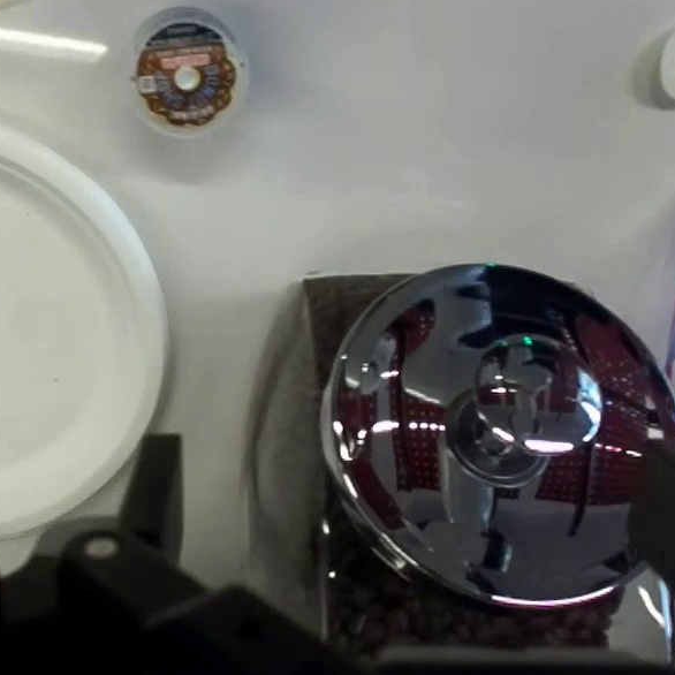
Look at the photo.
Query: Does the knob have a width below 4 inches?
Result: Yes.
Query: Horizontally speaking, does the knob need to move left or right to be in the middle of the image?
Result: left
